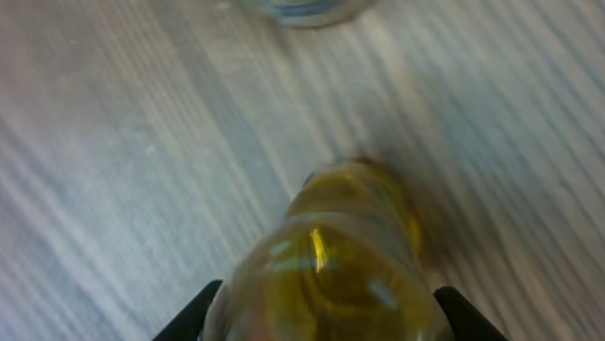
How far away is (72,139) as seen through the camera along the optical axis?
21.3cm

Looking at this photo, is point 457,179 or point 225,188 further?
point 225,188

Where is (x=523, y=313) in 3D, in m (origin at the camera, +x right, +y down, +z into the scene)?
(0.092, 0.059, 0.177)

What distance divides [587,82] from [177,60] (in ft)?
0.562

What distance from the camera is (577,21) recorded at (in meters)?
0.160

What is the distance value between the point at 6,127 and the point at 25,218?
4.4 centimetres

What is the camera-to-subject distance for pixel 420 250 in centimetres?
18.4

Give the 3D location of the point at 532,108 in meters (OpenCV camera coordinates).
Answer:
(0.092, -0.025, 0.167)

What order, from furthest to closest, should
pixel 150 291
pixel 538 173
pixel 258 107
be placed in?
pixel 150 291, pixel 258 107, pixel 538 173

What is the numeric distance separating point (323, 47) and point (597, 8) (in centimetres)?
11.0

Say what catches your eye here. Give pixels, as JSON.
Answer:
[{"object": "yellow bottle", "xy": [323, 242]}]

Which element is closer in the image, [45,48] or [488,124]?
[488,124]

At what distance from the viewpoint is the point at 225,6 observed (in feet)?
0.625

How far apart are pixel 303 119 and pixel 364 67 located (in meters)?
0.034

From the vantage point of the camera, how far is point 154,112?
20.3 cm

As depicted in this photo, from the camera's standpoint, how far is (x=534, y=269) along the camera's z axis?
0.571 feet

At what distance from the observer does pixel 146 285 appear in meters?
0.213

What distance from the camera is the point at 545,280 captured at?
174 millimetres
